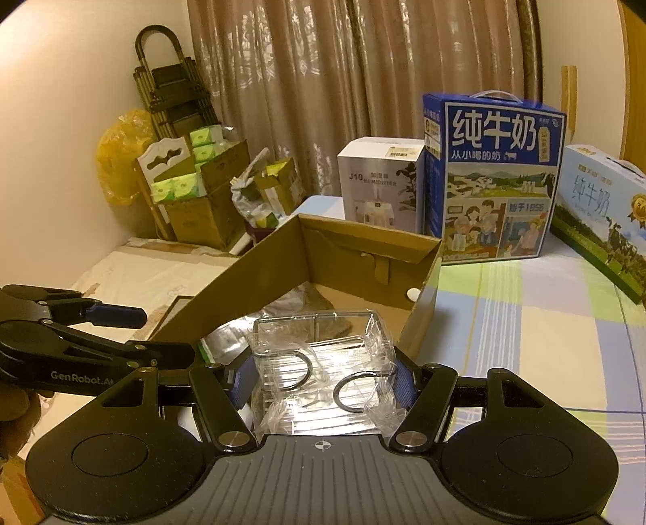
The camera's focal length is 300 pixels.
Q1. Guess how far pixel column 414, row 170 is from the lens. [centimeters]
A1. about 41.9 centimetres

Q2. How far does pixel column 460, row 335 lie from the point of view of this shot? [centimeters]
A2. about 37.6 centimetres

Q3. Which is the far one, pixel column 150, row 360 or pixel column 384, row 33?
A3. pixel column 384, row 33

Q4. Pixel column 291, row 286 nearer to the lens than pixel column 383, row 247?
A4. no

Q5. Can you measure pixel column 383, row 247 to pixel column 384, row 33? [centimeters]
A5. about 129.4 centimetres

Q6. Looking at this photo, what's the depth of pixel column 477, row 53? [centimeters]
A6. about 90.0 centimetres

